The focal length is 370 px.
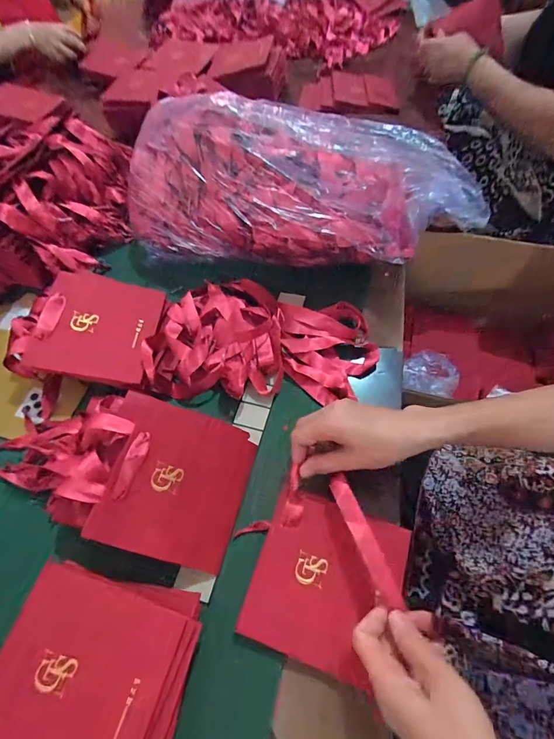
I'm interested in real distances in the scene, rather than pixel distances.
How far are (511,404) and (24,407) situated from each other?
57.3 centimetres

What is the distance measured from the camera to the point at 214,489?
0.391 meters

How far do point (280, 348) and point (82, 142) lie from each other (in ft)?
1.585

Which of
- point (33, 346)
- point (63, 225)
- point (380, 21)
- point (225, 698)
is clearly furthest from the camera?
point (380, 21)

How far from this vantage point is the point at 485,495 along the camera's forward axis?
18.91 inches

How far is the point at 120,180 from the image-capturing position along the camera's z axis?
630 millimetres

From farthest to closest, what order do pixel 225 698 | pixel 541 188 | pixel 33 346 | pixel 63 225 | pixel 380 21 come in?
pixel 380 21 > pixel 541 188 > pixel 63 225 > pixel 33 346 > pixel 225 698

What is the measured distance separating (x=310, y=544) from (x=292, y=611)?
6.0cm

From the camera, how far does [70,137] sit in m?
0.588

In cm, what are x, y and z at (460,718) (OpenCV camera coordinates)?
(11.7, 22.2, 23.4)

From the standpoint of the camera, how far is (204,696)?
0.333m

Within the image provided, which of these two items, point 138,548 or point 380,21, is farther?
point 380,21

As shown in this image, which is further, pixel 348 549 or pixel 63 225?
pixel 63 225

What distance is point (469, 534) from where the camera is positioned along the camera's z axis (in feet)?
1.524

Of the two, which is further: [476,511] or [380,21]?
[380,21]

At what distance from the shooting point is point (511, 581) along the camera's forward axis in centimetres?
40.2

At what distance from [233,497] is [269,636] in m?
0.128

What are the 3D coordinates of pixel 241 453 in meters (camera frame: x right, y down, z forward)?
(-0.041, 0.096, 0.422)

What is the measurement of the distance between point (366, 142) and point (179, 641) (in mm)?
576

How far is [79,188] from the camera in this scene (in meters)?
0.584

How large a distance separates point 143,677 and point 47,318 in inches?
15.42

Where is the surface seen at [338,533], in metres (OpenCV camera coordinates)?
(0.064, 0.169, 0.379)

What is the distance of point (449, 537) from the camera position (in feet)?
1.553
